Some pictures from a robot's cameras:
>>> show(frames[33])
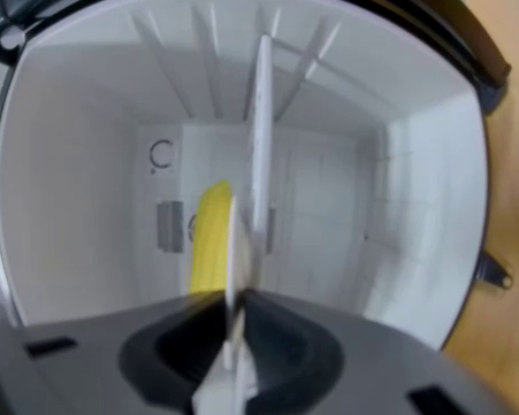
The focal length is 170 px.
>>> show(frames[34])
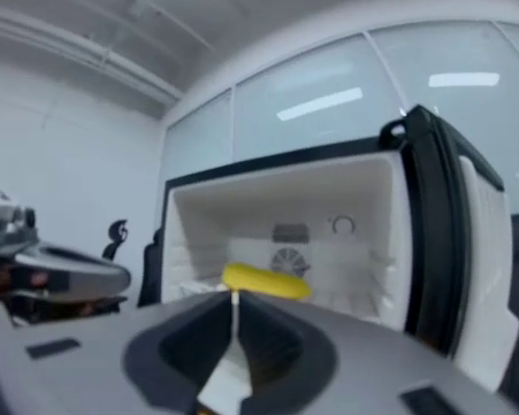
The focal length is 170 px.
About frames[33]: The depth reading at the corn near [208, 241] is 0.130 m.
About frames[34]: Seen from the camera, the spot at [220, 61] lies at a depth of 1.496 m.
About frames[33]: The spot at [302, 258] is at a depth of 0.286 m.
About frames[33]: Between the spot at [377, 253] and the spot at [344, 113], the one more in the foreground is the spot at [344, 113].
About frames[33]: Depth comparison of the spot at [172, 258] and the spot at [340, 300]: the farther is the spot at [340, 300].
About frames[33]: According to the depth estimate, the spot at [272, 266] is 0.278 m from the camera.
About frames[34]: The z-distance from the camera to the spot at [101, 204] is 1.234 m.
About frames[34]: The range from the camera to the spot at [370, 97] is 0.756 m.
